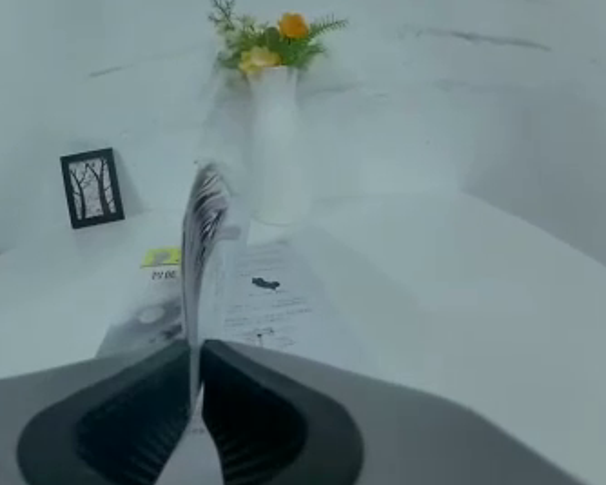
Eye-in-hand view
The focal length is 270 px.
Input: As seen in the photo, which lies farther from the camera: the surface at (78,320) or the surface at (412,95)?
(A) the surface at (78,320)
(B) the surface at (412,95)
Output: (B)
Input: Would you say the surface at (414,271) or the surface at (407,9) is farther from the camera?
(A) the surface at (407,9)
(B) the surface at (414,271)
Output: (A)
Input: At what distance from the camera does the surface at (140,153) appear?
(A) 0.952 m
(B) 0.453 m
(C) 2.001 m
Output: (B)
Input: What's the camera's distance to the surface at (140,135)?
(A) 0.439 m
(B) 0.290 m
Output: (A)
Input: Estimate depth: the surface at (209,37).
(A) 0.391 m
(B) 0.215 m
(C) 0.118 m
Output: (A)
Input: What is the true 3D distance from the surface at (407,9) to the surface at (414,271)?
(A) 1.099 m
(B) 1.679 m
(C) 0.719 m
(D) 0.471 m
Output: (D)
